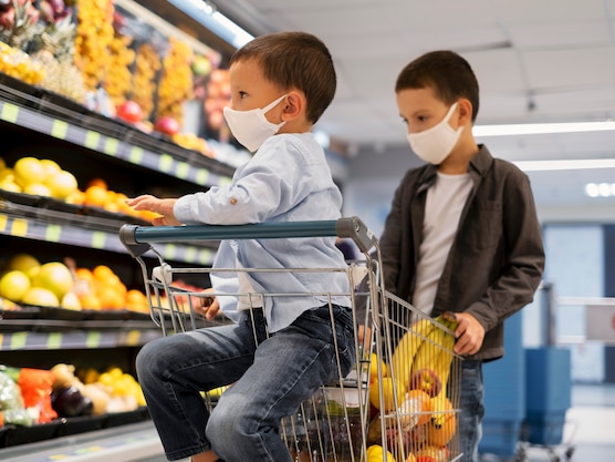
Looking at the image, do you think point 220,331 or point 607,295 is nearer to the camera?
point 220,331

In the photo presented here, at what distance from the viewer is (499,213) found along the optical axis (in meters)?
2.40

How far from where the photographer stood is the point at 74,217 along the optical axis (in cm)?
381

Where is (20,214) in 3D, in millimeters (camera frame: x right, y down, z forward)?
(-1150, -66, 3493)

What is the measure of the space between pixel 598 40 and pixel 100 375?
5.03 metres

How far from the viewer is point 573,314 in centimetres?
1715

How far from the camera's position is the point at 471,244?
2412 millimetres

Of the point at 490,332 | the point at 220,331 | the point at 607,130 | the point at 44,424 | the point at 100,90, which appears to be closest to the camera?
the point at 220,331

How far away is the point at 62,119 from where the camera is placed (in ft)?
12.1

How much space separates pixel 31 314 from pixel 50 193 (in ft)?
2.02

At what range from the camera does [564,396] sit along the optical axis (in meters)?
5.83

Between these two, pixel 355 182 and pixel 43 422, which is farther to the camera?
pixel 355 182

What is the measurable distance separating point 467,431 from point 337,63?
624cm

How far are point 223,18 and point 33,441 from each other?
3.07m

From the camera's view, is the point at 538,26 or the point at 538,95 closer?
the point at 538,26

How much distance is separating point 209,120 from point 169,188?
69cm

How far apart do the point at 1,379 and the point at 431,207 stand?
202cm

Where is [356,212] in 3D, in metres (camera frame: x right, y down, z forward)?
(0.72, -0.28, 12.92)

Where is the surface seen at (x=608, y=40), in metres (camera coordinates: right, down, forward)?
(2.50, -1.58, 7.32)

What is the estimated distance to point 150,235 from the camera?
66.7 inches

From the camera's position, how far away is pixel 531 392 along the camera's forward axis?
18.8ft

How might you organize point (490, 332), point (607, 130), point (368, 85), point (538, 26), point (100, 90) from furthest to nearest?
1. point (607, 130)
2. point (368, 85)
3. point (538, 26)
4. point (100, 90)
5. point (490, 332)

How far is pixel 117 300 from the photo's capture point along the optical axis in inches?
173
